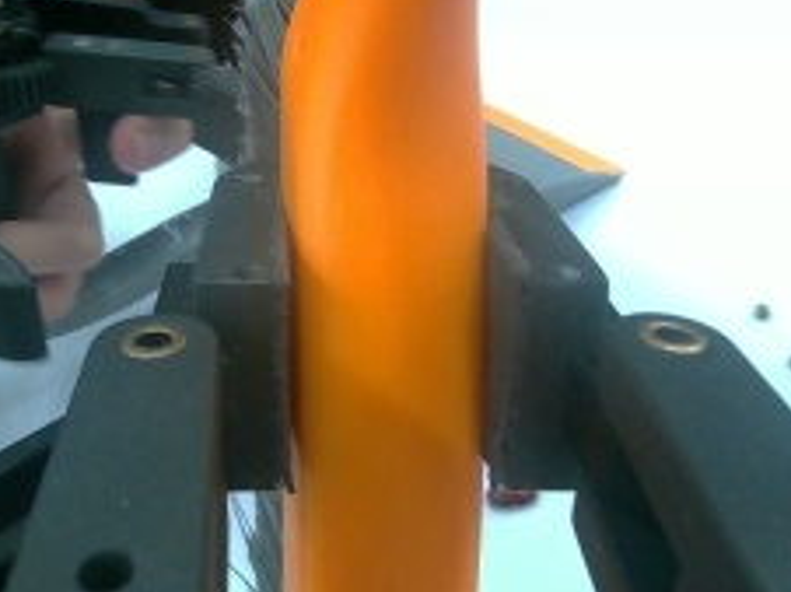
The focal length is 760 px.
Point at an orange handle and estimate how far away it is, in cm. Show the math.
Location: (379, 92)
Edge pixels: (287, 222), (479, 235)
Span in pixels = sqrt((479 - 287)**2 + (235 - 222)**2) = 192 px
Actual span ~ 2.1 cm
Depth = focal length * actual span / span in pixels = 760 * 2.1 / 192 = 8.3 cm
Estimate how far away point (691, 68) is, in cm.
38.5
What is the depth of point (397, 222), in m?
0.078
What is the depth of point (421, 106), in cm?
7.7
